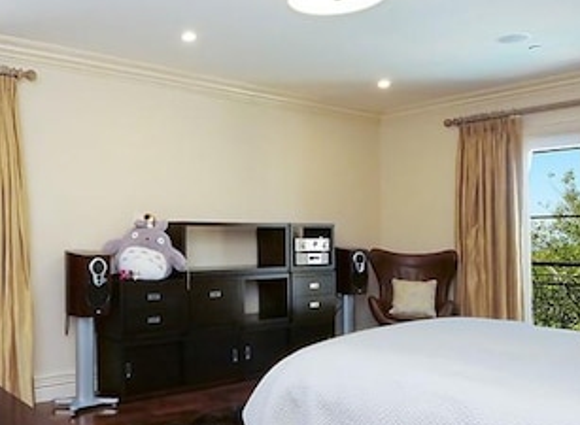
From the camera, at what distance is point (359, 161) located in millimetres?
6410

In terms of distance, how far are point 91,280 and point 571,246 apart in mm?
3931

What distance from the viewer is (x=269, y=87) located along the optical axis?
5326mm

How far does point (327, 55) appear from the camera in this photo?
4516 millimetres

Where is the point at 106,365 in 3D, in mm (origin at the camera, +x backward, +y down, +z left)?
(-3955, 1102, 1316)

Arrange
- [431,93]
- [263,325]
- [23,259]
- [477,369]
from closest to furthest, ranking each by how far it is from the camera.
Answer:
[477,369] < [23,259] < [263,325] < [431,93]

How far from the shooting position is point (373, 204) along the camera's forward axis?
21.4 feet

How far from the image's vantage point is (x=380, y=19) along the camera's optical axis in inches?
153

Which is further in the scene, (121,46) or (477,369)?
(121,46)

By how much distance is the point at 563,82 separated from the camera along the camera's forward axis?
545 centimetres

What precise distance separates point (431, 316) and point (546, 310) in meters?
0.91

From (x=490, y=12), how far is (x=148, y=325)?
289 cm

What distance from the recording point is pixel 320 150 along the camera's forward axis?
598 centimetres

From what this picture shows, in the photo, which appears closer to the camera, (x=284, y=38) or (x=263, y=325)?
(x=284, y=38)

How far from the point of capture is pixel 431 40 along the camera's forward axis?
14.3 ft

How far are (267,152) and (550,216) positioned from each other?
242 centimetres

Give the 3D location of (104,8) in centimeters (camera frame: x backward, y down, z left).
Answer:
(-336, -118, 108)

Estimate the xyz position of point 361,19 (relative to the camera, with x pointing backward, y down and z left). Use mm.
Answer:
(-3870, -1156, -394)

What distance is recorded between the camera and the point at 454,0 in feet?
12.1

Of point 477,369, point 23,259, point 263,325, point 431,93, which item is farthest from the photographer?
point 431,93

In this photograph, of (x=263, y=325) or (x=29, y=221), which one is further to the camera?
(x=263, y=325)

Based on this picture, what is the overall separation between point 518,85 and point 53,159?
3.97 m

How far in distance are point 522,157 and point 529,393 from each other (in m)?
3.83
